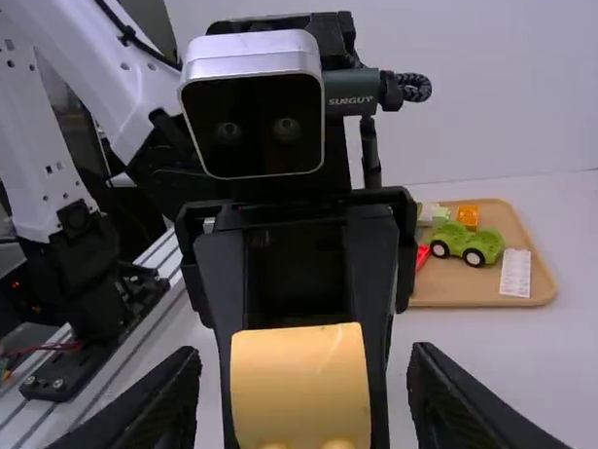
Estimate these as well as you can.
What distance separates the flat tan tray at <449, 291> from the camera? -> around 47.4 centimeters
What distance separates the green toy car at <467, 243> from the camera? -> around 51.6 centimeters
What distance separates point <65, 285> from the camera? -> around 39.3 centimeters
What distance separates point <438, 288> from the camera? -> around 48.2 centimeters
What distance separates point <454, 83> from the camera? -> around 67.9 centimeters
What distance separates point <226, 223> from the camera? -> around 14.8 centimeters
